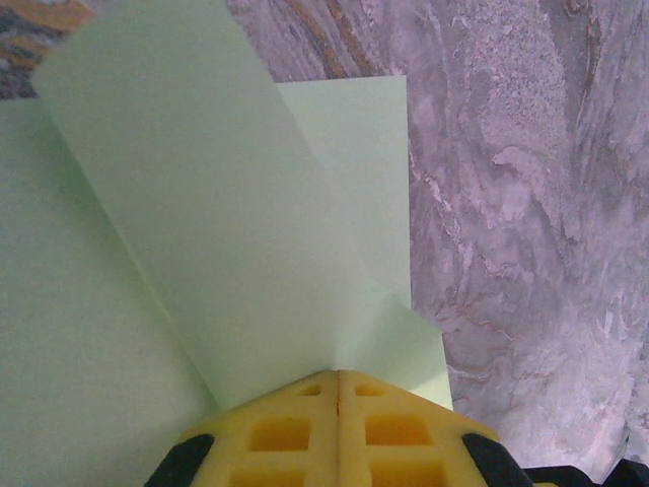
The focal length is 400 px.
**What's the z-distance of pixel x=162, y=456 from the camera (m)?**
0.068 metres

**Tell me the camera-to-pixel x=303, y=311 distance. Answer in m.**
0.083 metres

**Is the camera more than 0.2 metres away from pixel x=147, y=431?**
no

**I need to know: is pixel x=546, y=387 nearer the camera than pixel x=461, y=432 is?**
no

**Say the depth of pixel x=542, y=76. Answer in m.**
0.145 metres

